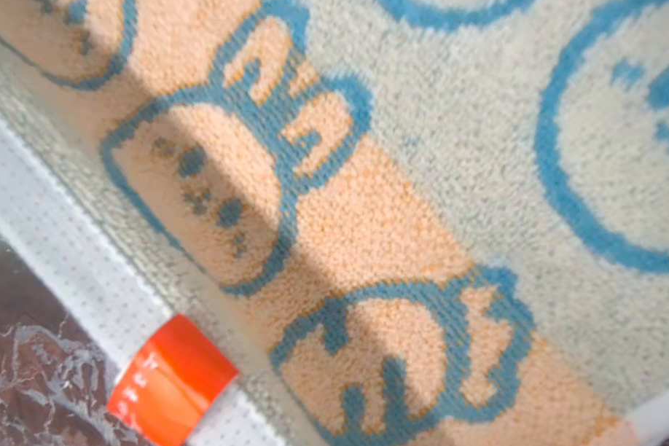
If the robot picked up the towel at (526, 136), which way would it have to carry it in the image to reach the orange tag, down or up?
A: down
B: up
A
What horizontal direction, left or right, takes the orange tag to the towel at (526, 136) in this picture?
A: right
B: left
A
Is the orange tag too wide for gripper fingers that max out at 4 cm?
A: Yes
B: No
B
